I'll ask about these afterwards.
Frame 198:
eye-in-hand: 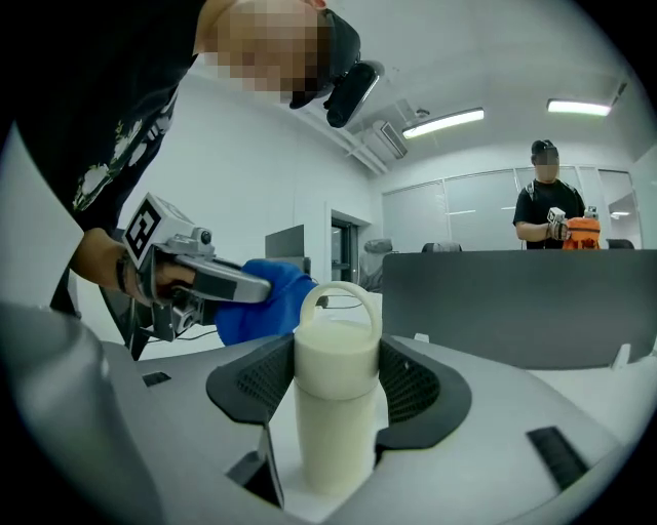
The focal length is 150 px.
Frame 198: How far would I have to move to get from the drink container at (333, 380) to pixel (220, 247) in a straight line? 1.55 m
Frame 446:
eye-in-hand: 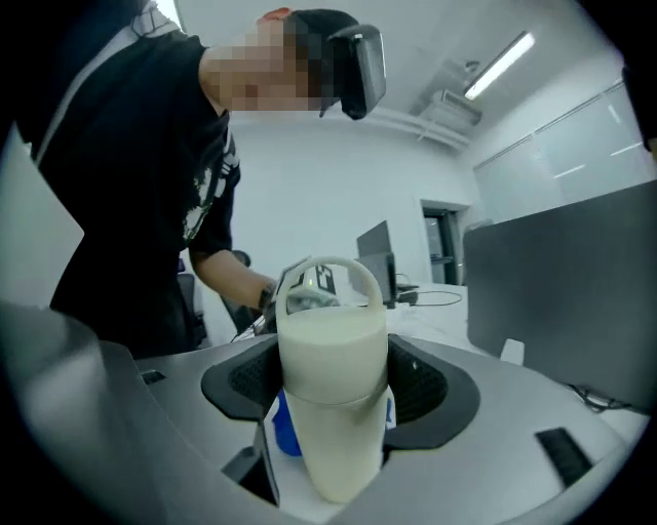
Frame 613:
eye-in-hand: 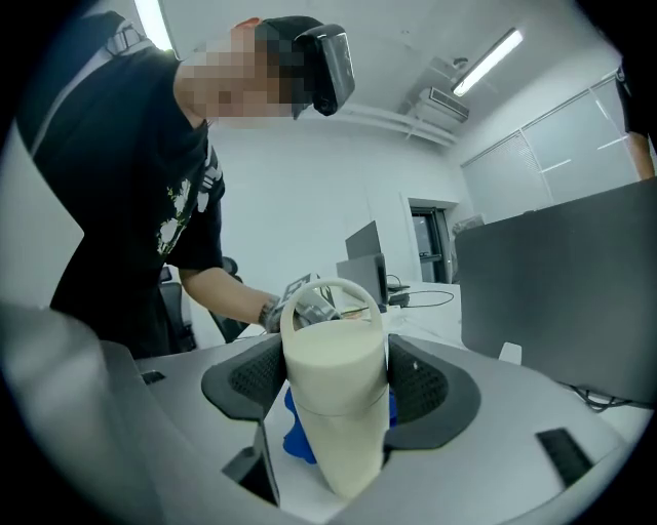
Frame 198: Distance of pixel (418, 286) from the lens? 0.34 m
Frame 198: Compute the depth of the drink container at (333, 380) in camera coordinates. 0.07 m
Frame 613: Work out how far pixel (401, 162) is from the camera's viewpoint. 1.96 m
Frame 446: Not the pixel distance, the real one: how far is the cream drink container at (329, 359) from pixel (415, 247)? 2.02 m
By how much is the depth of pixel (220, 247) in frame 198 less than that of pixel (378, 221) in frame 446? 0.55 m
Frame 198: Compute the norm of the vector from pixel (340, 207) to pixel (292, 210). 0.87 m
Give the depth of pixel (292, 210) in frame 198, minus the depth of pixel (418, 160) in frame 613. -0.28 m
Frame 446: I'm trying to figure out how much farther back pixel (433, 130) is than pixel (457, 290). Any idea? 0.89 m
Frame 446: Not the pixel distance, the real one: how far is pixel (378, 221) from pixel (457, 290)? 1.20 m
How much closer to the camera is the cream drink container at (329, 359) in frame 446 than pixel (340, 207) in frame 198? 2.31 m
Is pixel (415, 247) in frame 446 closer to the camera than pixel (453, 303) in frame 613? No
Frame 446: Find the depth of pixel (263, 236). 1.53 m
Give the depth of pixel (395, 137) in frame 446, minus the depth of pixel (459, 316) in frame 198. 1.64 m
